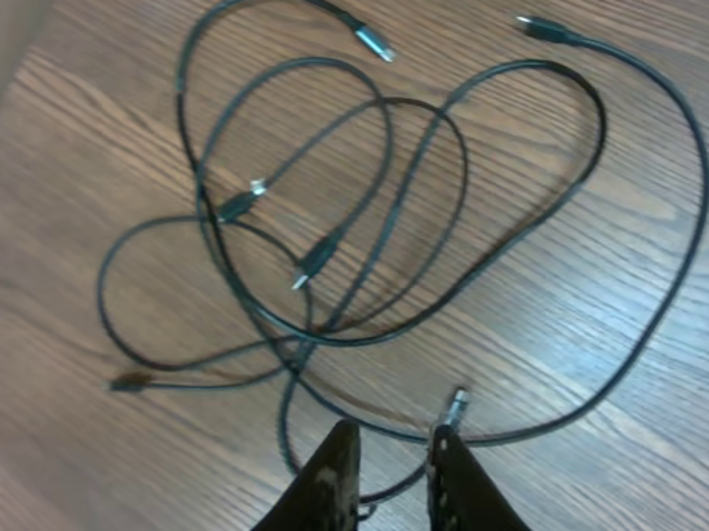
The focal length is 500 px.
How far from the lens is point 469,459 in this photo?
0.075m

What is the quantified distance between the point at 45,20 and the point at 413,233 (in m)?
0.337

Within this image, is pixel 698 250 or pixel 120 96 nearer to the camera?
pixel 698 250

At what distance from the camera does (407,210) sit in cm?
33.0

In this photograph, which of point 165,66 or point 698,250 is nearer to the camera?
point 698,250

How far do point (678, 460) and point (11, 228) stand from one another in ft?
1.633

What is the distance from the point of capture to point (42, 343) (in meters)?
0.397

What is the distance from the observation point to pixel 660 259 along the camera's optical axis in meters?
0.288

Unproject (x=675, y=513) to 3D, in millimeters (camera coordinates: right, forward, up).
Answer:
(192, 279, -148)

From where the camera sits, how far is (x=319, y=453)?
7.7 cm

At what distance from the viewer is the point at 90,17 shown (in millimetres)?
401

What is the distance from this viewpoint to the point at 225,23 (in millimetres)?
371

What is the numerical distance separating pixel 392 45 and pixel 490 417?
0.836 feet

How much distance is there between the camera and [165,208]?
14.79 inches

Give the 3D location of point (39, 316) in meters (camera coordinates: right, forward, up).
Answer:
(-0.238, 0.399, -0.039)

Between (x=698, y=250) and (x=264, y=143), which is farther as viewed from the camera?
(x=264, y=143)

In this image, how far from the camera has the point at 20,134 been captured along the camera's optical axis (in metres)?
0.412

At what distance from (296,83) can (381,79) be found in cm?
6.0

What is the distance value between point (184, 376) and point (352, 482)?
305 millimetres

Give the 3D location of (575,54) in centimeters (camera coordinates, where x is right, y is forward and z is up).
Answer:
(14.1, 30.8, 13.5)

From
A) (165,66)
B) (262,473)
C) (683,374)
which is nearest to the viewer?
(683,374)

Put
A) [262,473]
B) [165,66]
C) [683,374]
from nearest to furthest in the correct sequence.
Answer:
1. [683,374]
2. [262,473]
3. [165,66]

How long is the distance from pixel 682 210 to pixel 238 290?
0.292 meters
